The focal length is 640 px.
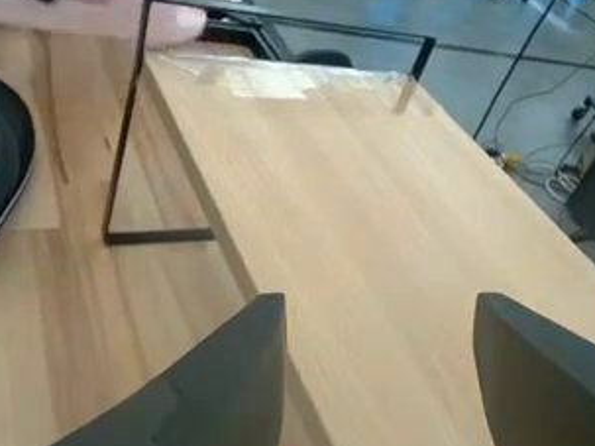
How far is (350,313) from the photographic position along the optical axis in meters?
0.257

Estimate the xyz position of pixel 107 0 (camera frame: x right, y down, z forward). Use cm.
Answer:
(-15.1, -17.7, 51.0)

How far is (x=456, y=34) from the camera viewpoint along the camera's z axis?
3621 millimetres

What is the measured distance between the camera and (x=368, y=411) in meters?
0.221

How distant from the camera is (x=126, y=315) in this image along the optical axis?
1.332 ft

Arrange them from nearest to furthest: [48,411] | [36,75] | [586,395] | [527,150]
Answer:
[586,395], [48,411], [36,75], [527,150]

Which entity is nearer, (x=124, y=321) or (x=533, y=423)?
(x=533, y=423)

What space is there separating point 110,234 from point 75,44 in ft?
0.931

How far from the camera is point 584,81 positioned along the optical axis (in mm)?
3709

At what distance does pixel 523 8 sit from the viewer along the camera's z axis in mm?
4582

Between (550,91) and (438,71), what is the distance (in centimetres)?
70.2

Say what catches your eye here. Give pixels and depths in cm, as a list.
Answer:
- top board (354,221): 30.7 cm

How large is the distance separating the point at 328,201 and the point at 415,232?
0.046 metres

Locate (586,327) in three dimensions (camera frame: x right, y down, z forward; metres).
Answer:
(0.138, 0.050, 0.297)

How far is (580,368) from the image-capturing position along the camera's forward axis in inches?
2.97

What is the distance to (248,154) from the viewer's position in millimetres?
322

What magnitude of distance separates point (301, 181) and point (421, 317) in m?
0.093

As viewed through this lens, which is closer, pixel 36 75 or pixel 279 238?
pixel 279 238
